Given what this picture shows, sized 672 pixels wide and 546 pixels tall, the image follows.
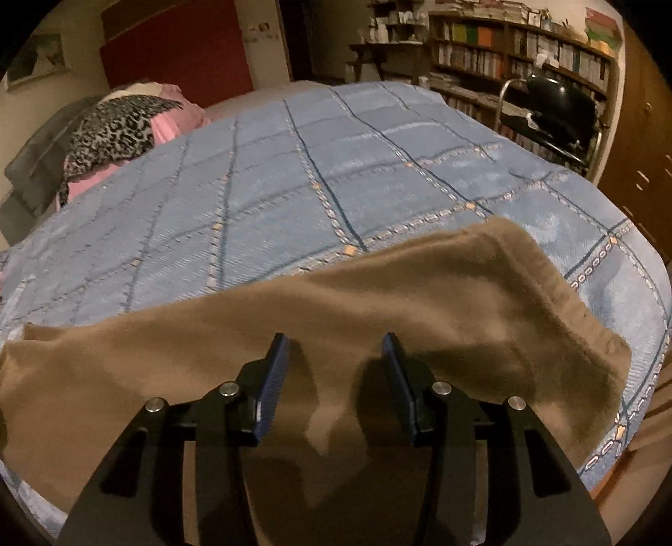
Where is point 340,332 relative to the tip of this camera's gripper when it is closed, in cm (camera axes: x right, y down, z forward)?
(0.4, -0.8, 0.2)

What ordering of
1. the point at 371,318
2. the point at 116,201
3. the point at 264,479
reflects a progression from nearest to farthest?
the point at 264,479, the point at 371,318, the point at 116,201

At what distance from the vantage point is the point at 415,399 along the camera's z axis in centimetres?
7.0

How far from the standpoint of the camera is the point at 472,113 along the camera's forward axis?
64.90 inches

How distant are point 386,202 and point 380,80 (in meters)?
3.52

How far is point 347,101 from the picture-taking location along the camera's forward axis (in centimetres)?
52.0

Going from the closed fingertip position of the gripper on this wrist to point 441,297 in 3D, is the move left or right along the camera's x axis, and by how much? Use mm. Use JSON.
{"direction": "right", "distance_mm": 59}

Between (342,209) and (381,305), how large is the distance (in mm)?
160

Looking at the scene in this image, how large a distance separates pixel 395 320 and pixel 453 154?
320 mm

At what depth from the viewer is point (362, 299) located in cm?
14.1

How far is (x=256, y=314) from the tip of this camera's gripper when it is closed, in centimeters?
4.8

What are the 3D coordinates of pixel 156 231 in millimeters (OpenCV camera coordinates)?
(-256, -66, 314)

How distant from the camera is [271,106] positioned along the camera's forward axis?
0.56 meters

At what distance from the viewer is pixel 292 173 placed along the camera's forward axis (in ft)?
1.12

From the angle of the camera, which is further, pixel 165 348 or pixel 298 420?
pixel 165 348

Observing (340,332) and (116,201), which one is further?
(116,201)

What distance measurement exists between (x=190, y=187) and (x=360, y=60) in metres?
3.38

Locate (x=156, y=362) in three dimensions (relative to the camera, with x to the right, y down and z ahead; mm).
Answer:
(-112, 55, 131)

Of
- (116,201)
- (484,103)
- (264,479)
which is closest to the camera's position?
(264,479)

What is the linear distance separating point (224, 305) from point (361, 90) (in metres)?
0.67

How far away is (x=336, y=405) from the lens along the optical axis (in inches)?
4.38

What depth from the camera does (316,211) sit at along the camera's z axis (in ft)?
0.90

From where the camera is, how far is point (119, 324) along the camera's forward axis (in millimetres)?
145

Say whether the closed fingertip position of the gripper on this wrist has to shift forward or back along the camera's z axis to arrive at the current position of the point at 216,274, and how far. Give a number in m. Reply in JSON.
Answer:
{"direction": "forward", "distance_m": 0.109}

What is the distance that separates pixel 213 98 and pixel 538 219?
358.5 centimetres

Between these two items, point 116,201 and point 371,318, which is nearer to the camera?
point 371,318

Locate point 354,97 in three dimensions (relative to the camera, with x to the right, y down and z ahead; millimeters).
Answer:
(57, -448, 532)
